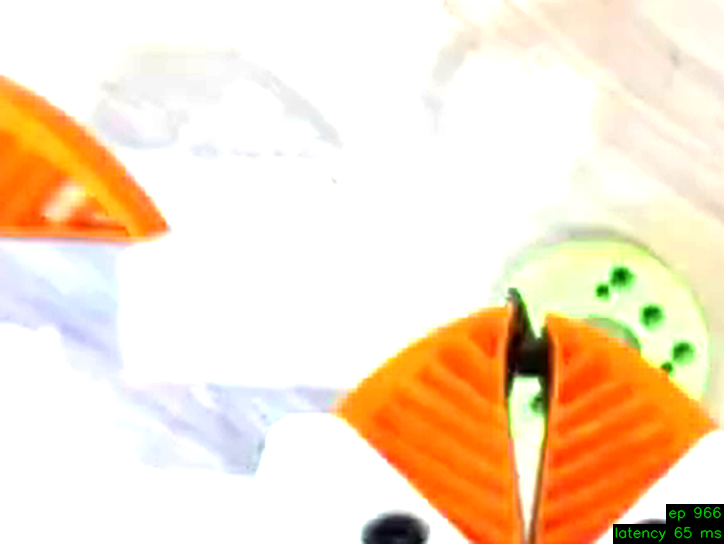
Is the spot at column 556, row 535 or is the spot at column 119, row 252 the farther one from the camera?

The spot at column 119, row 252.

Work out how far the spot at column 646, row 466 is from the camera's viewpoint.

Approximately 12.8 cm.

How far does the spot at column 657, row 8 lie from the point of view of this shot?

Approximately 33.8 cm.

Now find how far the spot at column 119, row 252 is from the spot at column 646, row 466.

Approximately 31.7 cm.

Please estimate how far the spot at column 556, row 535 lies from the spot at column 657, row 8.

Approximately 27.0 cm.

